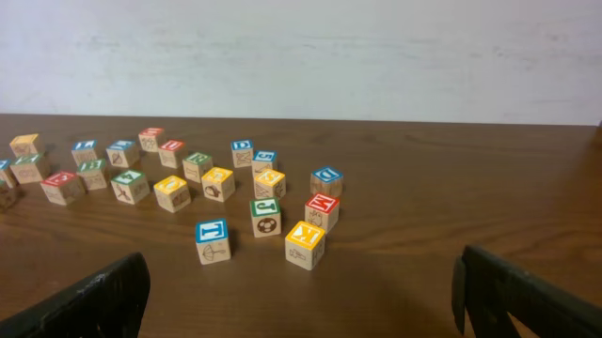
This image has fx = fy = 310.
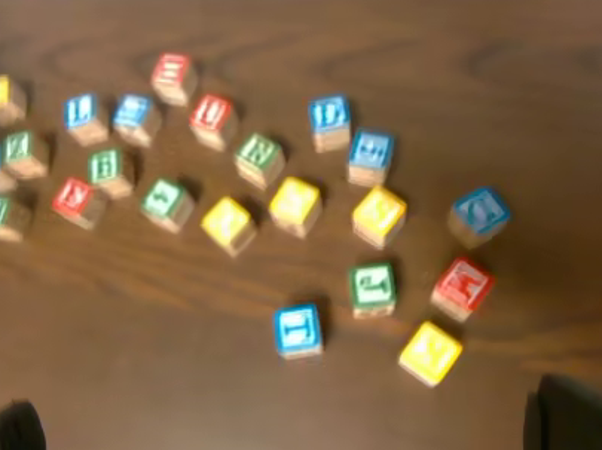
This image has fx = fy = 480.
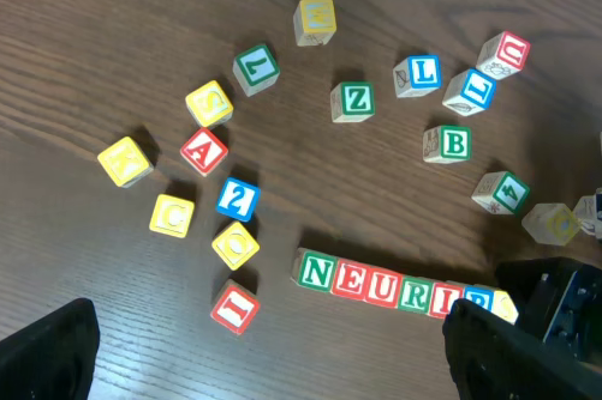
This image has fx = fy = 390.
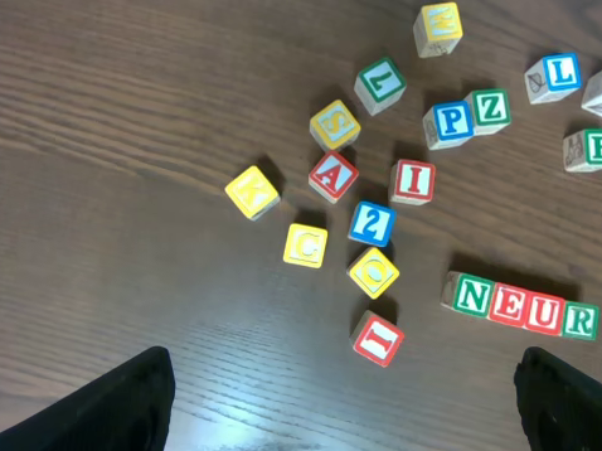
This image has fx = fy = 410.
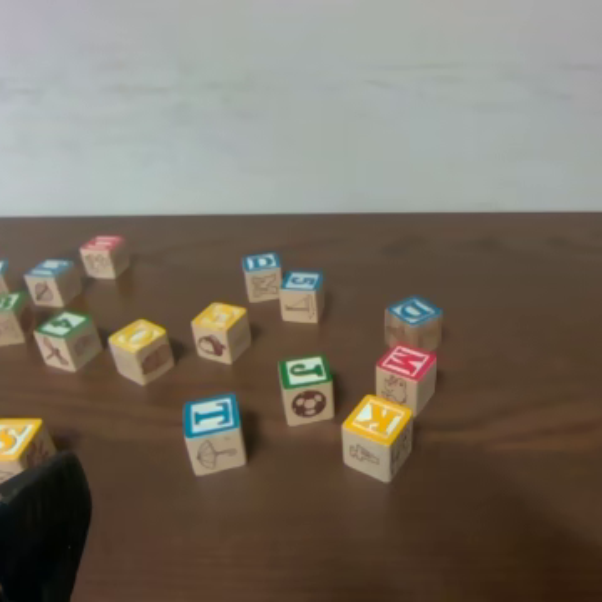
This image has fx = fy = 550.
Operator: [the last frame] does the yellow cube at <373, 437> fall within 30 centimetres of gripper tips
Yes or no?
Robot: yes
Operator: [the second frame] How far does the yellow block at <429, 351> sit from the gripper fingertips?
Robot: roughly 25.7 centimetres
